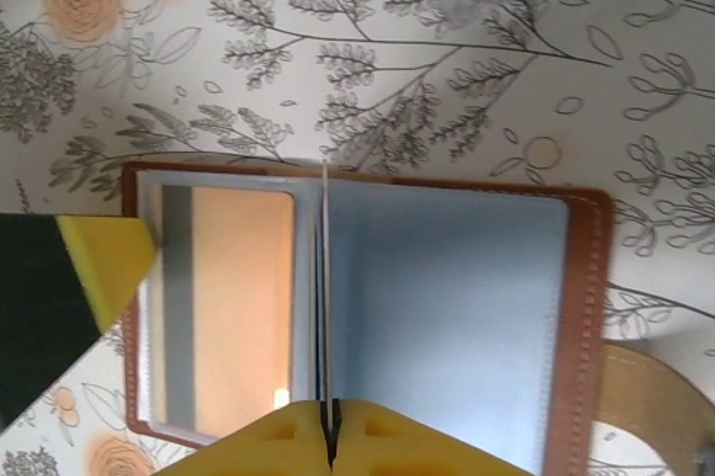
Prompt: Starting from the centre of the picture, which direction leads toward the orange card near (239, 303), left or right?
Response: Left.

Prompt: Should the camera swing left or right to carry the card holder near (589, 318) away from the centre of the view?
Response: Left.

